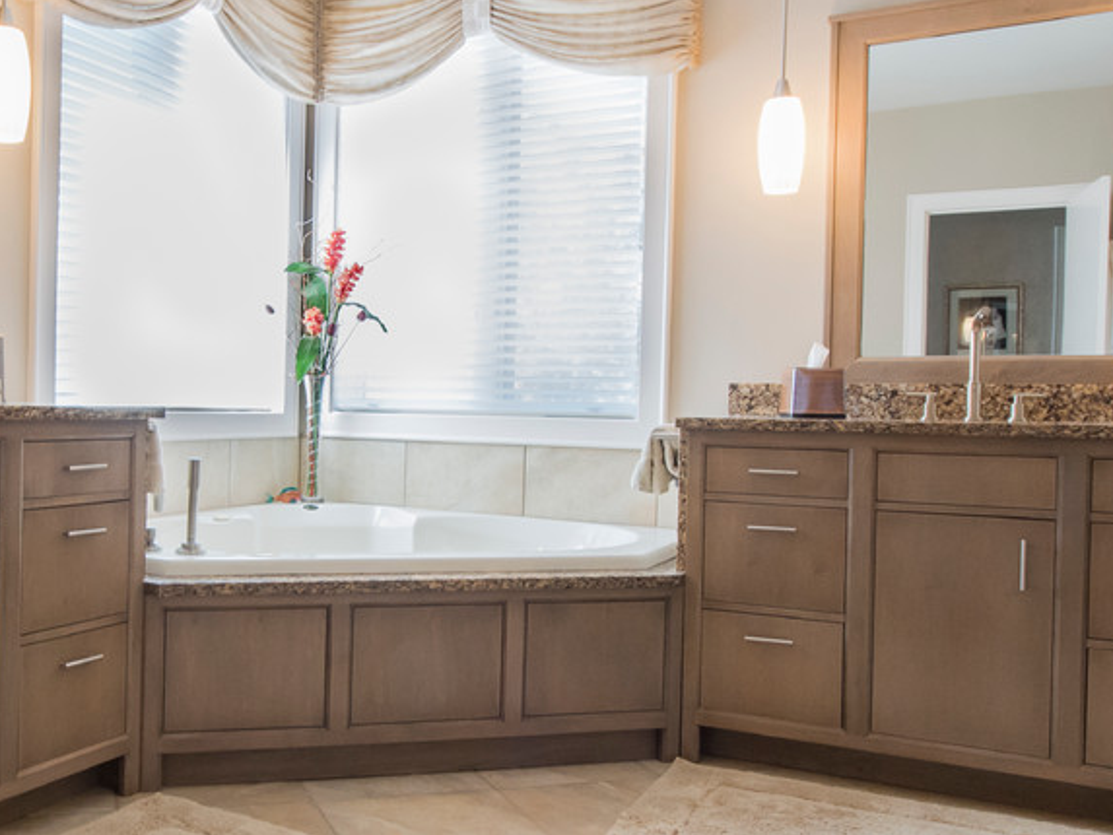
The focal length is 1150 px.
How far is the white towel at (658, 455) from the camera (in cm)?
314.1
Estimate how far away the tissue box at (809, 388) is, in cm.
307.4
